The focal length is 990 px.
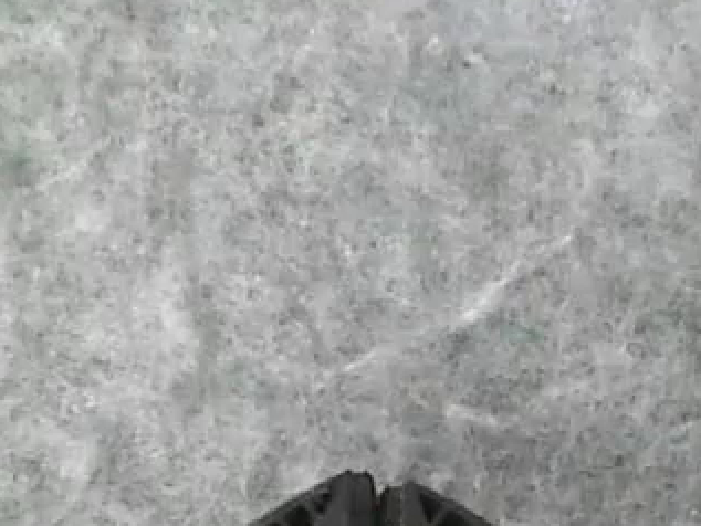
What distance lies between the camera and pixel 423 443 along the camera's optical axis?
135 mm

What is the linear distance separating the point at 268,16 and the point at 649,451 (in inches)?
3.24

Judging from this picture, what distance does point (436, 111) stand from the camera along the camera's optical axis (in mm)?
145

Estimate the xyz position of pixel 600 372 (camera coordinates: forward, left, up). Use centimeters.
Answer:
(13.5, -3.5, -1.5)

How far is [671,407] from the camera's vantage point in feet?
0.436

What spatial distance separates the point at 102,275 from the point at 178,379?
0.060ft

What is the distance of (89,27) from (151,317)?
4.3cm

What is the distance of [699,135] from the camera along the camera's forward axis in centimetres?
14.0

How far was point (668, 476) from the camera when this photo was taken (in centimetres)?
13.1

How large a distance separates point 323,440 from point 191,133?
0.048 meters

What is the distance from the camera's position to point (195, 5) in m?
0.151

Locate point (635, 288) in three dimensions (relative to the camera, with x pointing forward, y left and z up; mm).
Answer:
(137, -40, -3)

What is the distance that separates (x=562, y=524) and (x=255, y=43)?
0.081 metres

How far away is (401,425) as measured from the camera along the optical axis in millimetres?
136

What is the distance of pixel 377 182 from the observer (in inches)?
5.64

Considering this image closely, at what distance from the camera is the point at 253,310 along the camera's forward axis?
14.1 centimetres

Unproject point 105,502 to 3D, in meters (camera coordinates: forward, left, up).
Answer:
(0.138, 0.033, -0.033)
